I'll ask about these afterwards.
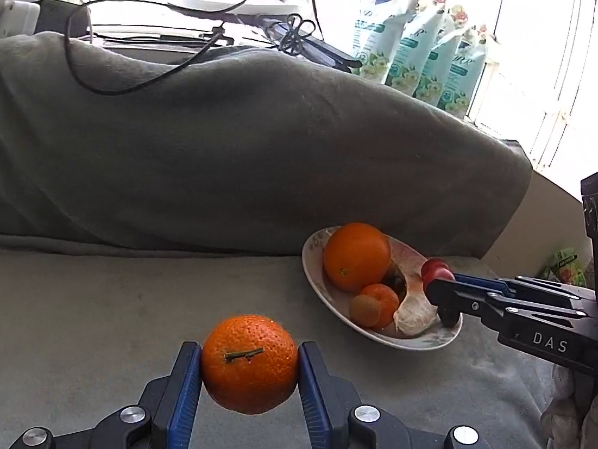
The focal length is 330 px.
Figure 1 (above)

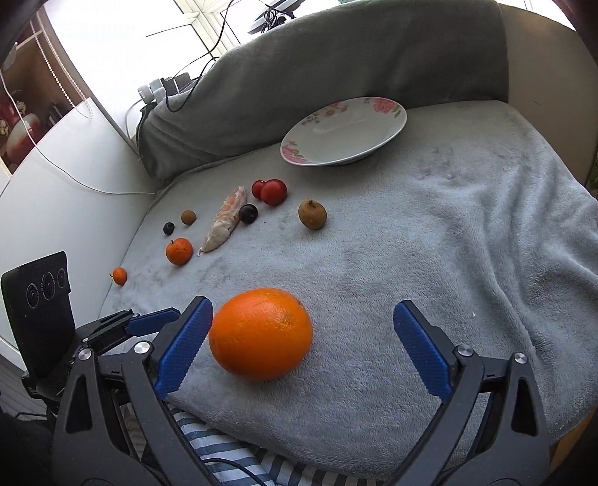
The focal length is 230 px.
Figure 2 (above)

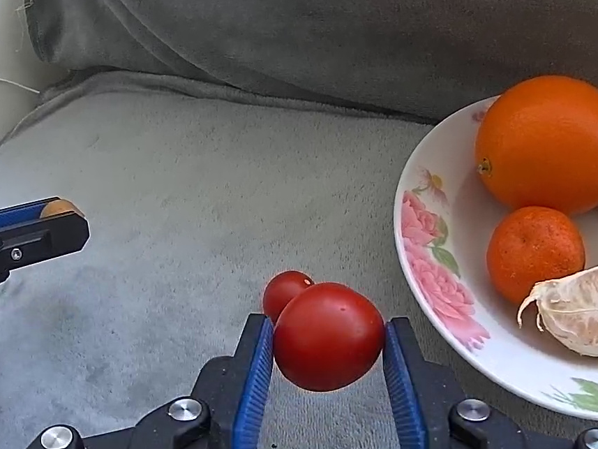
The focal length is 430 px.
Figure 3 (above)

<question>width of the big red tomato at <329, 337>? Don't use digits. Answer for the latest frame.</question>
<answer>three centimetres</answer>
